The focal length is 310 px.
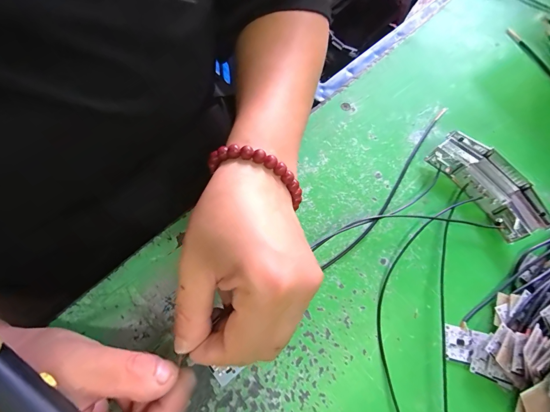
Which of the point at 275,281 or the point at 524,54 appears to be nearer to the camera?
the point at 275,281

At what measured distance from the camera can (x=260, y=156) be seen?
179 millimetres

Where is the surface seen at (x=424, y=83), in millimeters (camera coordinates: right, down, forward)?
(153, -127, 331)

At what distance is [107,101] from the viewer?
16.2 cm

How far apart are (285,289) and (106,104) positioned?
13.6 cm

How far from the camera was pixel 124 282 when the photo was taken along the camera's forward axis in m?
0.24

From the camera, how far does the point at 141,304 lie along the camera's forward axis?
233 millimetres

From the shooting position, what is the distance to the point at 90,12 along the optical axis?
5.41 inches

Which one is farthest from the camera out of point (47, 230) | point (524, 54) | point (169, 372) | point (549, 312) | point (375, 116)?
point (524, 54)

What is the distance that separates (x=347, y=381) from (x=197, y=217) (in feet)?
0.54

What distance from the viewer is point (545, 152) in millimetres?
310

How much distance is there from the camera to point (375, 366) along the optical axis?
0.753 feet

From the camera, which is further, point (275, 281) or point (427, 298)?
point (427, 298)

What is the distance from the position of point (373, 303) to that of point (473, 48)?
30.3 centimetres

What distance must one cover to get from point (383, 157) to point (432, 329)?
5.83 inches

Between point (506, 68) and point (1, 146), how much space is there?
0.49 m

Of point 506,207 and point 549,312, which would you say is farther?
point 506,207

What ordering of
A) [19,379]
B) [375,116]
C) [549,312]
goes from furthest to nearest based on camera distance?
[375,116] > [549,312] > [19,379]

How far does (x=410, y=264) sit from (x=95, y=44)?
0.26 m

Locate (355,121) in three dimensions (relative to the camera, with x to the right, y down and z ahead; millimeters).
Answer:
(77, -81, 304)

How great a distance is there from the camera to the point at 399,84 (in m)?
0.33

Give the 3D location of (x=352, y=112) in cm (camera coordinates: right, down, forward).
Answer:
(7.5, -9.2, 30.8)

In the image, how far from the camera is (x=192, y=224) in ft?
0.54
